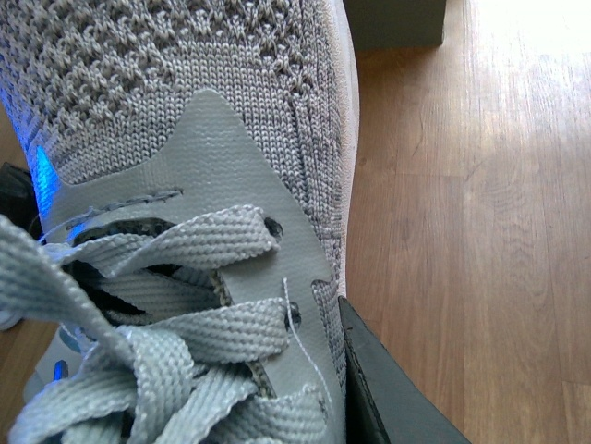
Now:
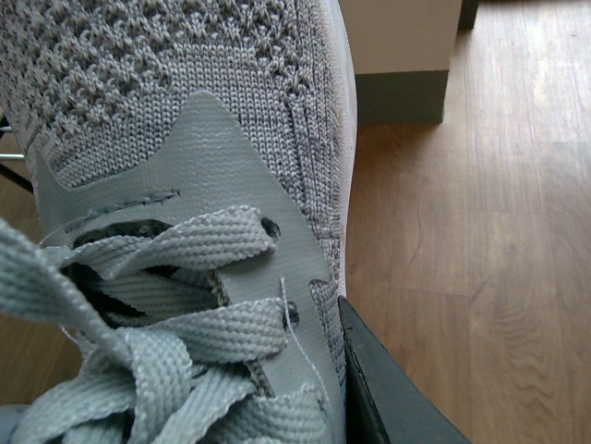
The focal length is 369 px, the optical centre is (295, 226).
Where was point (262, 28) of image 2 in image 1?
moved
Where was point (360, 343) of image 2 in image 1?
on the gripper
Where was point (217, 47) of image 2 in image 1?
moved
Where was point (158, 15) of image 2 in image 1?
moved
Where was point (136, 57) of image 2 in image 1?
moved
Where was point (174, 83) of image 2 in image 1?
moved
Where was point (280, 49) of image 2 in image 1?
moved
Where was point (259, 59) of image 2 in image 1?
moved
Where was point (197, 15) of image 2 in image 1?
moved
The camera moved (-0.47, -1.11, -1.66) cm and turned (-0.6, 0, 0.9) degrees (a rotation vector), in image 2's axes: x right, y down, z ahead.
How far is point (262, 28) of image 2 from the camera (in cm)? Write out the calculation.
Same point in image 1: it moved, so can't triangulate
Depth by eye ≈ 7.9 cm
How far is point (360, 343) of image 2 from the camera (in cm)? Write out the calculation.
Same point in image 1: it moves with the camera, so can't triangulate
Depth by eye ≈ 7.4 cm
